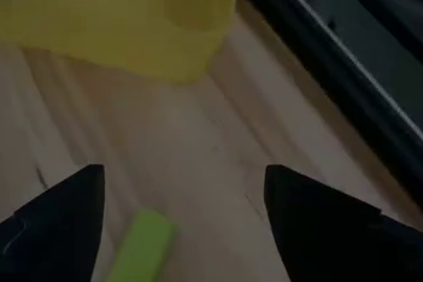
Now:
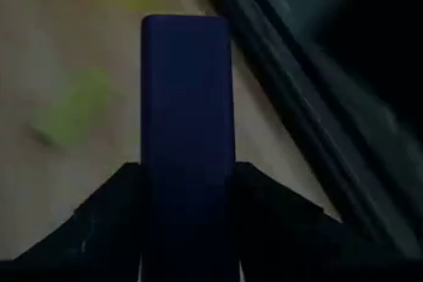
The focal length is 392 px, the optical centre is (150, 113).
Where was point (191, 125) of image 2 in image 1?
moved
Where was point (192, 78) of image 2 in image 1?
moved
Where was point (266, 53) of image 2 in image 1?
[397, 119]
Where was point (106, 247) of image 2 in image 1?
on the gripper
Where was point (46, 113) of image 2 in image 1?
out of view
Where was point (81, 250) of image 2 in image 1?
on the gripper
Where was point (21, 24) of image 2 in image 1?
[43, 157]
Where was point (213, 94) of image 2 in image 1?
moved
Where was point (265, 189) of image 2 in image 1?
on the gripper
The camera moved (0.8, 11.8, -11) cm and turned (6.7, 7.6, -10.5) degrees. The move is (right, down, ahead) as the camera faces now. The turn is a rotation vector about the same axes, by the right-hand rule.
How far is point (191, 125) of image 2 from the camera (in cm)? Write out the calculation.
Match in image 1: it moved, so can't triangulate
Estimated depth ≈ 10.0 cm
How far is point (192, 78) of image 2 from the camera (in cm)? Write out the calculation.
Match in image 1: it moved, so can't triangulate
Estimated depth ≈ 10.2 cm
